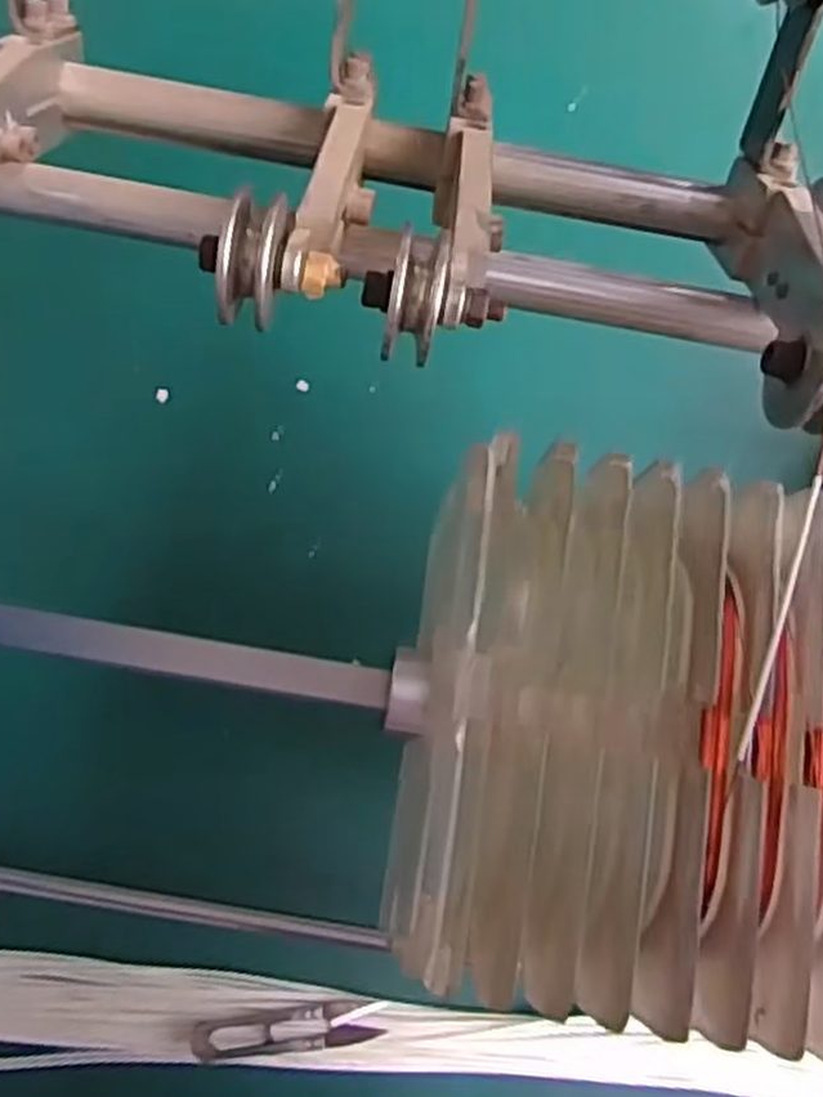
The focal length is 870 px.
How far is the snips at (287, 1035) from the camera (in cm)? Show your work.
Edges: (192, 1054), (383, 1028)
Actual span ≈ 10.4 cm
Apparent span = √((383 − 192)² + (1054 − 1028)²) = 193 px
Distance from the camera = focal length × actual span / apparent span = 870 × 10.4 / 193 = 46.9 cm
